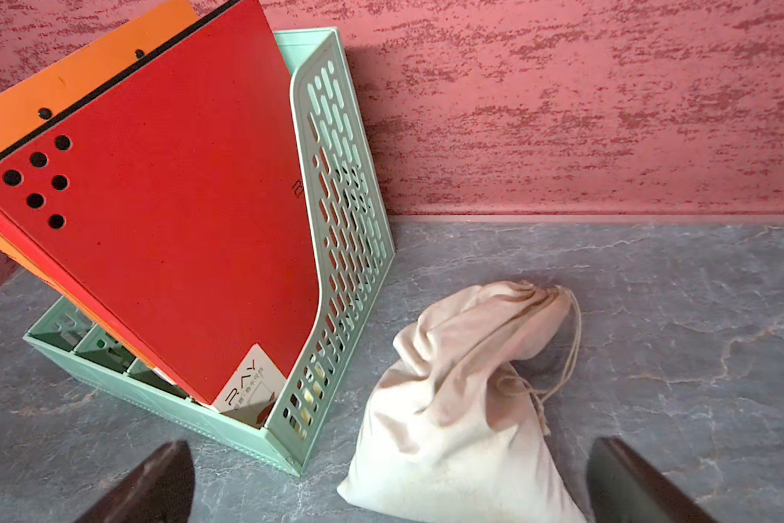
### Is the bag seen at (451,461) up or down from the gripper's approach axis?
Move down.

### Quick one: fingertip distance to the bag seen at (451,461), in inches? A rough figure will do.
That's about 8 inches.

